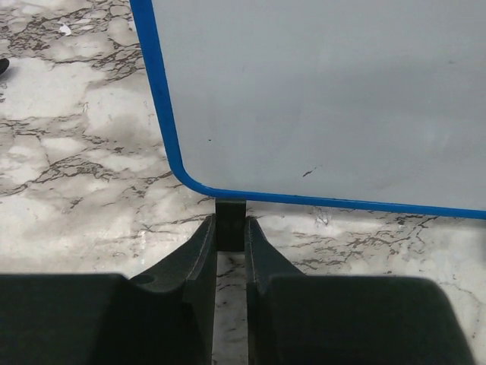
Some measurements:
Find the distance between the whiteboard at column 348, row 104 and the camera.
approx. 0.098 m
In which lateral direction, left or right, does the whiteboard sit relative to the gripper?
right
